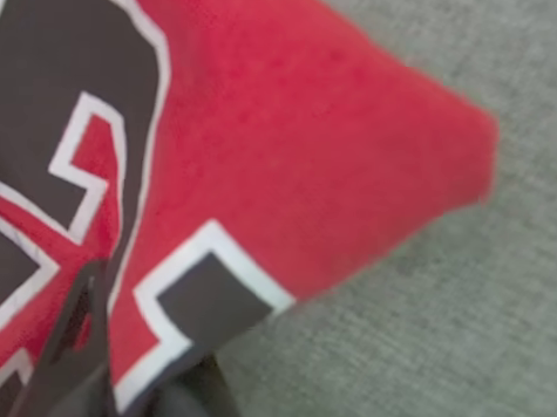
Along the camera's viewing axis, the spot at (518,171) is 3.7 in out.
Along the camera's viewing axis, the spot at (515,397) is 3.7 in out.
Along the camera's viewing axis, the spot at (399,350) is 3.7 in out.
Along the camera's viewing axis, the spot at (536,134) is 3.7 in out.
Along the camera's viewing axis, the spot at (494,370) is 3.7 in out.
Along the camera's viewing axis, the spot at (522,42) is 3.7 in out.
